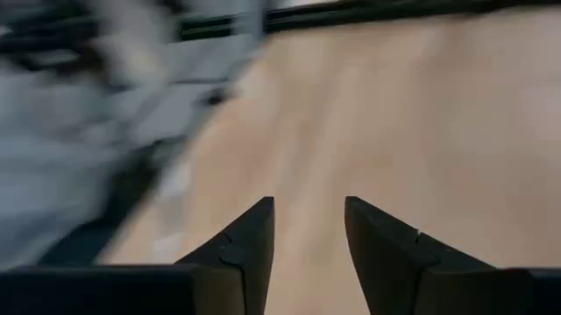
**Depth check: which is nearer the camera, the surface at 353,269 or the surface at 207,137?**
The surface at 353,269 is in front.

**Between the surface at 394,289 and the surface at 471,218, which is at greater depth?**
The surface at 471,218 is further.

**Please tell me the depth of the surface at 344,301 as seen from the camera.**
0.224 m from the camera.

